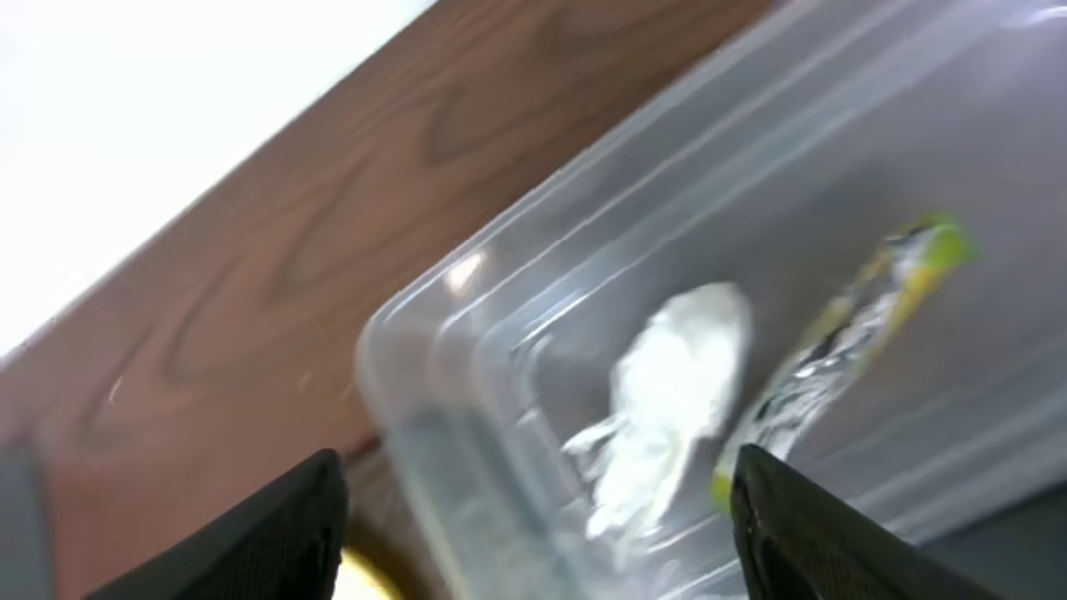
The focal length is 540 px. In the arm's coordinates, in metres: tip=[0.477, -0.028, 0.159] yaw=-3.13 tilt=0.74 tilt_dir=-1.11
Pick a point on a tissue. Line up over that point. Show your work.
Tissue: pixel (669, 409)
Spot straight below the gripper: (653, 453)
Offset right in the picture ≈ 0.007 m
Offset up in the picture ≈ 0.017 m
Picture right, in the arm's axes = (cos(yaw), sin(yaw)) = (cos(-3.13), sin(-3.13)) = (-1.000, -0.012)
Picture up, in the arm's axes = (-sin(yaw), cos(yaw)) = (0.012, -1.000)
Move = offset right · picture right + offset up · picture up = 0.007 · (-1.000, -0.012) + 0.017 · (0.012, -1.000) = (-0.007, -0.017) m
Target = tip + move = (0.477, -0.028) + (-0.007, -0.017) = (0.470, -0.045) m
Distance to move = √((-0.007)² + (-0.017)²) = 0.018 m
Lined up before moving (within 0.02 m)? 0.018 < 0.02, so yes
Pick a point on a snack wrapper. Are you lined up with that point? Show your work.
Snack wrapper: pixel (867, 317)
Spot straight below the gripper: (653, 453)
Offset right in the picture ≈ 0.081 m
Offset up in the picture ≈ 0.049 m
Picture right, in the arm's axes = (cos(yaw), sin(yaw)) = (cos(-3.13), sin(-3.13)) = (-1.000, -0.012)
Picture up, in the arm's axes = (-sin(yaw), cos(yaw)) = (0.012, -1.000)
Move = offset right · picture right + offset up · picture up = 0.081 · (-1.000, -0.012) + 0.049 · (0.012, -1.000) = (-0.080, -0.050) m
Target = tip + move = (0.477, -0.028) + (-0.080, -0.050) = (0.397, -0.078) m
Distance to move = √((-0.080)² + (-0.050)²) = 0.094 m
Lined up (within 0.02 m)? 0.094 ≥ 0.02, so no
